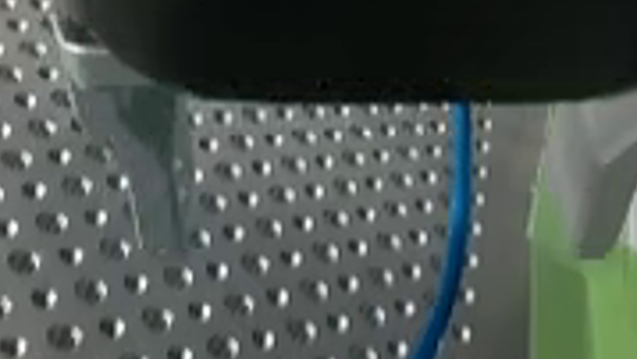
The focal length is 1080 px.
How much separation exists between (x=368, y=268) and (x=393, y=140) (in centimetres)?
8.2

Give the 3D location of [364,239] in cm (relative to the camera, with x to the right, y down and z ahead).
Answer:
(1.6, 2.0, 36.3)

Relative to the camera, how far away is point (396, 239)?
0.37 m

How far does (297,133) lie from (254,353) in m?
0.12

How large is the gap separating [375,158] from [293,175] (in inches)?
1.85

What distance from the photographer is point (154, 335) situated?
0.29 m

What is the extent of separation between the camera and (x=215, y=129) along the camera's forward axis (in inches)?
14.96

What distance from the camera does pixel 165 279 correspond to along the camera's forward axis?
12.44 inches

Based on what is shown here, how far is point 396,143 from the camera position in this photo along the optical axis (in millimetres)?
420

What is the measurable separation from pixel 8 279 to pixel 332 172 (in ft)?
0.45

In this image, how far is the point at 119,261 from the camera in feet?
1.01

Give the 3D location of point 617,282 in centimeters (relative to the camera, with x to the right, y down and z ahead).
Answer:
(11.1, 3.8, 40.4)

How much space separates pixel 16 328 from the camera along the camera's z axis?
10.85 inches

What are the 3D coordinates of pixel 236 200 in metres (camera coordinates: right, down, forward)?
(-0.027, 0.007, 0.353)

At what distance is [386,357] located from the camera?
1.058 feet

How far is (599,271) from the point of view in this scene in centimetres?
40.6
